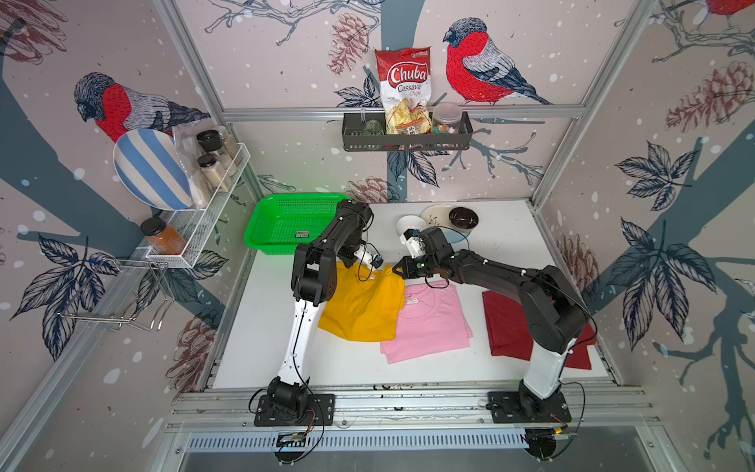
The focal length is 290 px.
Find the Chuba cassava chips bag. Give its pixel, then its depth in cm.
(405, 74), 80.2 cm
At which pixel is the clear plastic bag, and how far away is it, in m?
(186, 134), 0.718 m
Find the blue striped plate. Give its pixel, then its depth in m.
(148, 162), 0.678 m
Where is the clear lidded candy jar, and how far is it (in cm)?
(446, 116), 83.2 cm
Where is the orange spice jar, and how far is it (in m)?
(164, 240), 0.624 m
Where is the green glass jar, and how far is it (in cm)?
(371, 126), 91.5 cm
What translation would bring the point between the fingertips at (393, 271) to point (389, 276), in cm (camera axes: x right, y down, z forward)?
-1.1, 1.6, -0.6
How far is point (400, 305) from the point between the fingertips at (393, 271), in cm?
10.9
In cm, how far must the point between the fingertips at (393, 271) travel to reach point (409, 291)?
11.4
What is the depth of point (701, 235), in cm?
62.5
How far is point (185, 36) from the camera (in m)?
0.761
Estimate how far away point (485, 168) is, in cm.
118.8
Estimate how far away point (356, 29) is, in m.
0.797
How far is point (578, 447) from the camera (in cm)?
69.5
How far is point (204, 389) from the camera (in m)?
0.810
